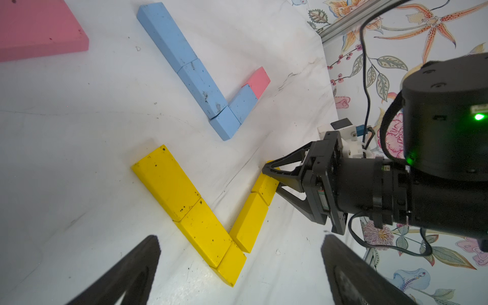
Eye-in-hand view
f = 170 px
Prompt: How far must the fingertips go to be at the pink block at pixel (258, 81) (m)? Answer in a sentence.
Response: The gap from the gripper tips to the pink block at pixel (258, 81) is around 0.235 meters.

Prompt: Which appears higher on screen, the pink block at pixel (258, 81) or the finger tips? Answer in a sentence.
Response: The pink block at pixel (258, 81) is higher in the shot.

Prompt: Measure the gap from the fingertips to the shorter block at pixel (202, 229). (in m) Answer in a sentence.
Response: The shorter block at pixel (202, 229) is located 0.082 meters from the end effector's fingertips.

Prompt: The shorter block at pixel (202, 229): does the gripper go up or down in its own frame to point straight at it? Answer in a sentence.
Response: To aim directly at the shorter block at pixel (202, 229), the end effector must shift, in its own frame, down.

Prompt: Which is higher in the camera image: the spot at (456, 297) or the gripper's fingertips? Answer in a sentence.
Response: The gripper's fingertips are higher in the camera image.

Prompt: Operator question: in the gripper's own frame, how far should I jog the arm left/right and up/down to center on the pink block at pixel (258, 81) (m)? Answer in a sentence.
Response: The in-plane displacement from the gripper axis to the pink block at pixel (258, 81) amounts to 0.026 meters right and 0.054 meters up.

